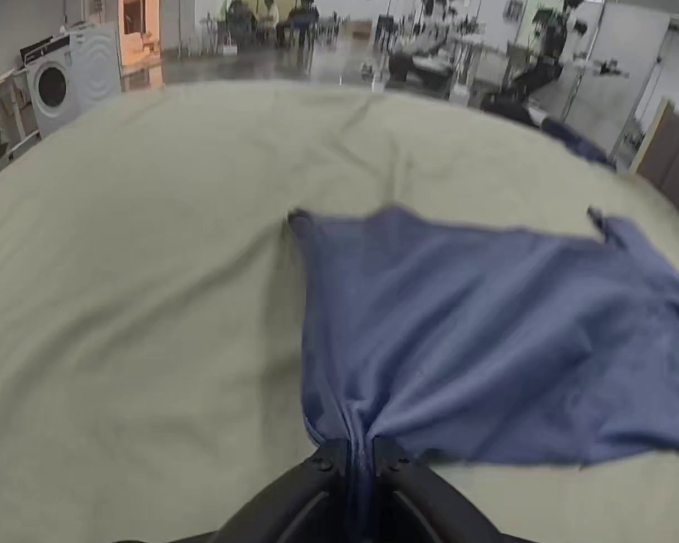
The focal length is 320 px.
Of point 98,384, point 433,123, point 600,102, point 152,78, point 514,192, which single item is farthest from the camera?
point 152,78

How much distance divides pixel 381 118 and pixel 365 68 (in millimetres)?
4080

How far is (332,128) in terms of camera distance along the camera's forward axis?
0.505 meters

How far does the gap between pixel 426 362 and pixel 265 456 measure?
0.098 meters

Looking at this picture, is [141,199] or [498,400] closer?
[498,400]

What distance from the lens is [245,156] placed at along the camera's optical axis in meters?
0.394

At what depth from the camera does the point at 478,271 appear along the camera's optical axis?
220 mm

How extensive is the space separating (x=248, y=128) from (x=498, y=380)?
1.657ft

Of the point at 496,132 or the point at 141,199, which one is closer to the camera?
the point at 141,199

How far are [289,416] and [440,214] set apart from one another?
262mm

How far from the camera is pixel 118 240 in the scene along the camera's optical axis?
0.843ft

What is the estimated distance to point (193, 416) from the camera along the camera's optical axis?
0.493 feet

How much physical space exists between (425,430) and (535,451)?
0.076 meters

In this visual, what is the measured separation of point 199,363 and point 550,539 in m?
0.237

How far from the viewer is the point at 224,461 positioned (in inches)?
5.31

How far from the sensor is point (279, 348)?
0.621 ft

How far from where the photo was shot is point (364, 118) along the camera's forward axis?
1.885 ft

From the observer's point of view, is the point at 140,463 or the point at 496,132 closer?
the point at 140,463

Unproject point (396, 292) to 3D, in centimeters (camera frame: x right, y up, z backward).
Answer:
(3.7, -1.3, -19.9)

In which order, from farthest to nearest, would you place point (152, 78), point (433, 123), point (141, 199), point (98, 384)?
point (152, 78) > point (433, 123) > point (141, 199) > point (98, 384)

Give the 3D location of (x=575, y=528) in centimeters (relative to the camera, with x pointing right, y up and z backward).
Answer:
(14.0, -15.0, -10.8)

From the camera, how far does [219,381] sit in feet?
0.553

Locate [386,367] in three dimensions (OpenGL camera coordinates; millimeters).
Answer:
(23, -48, -153)
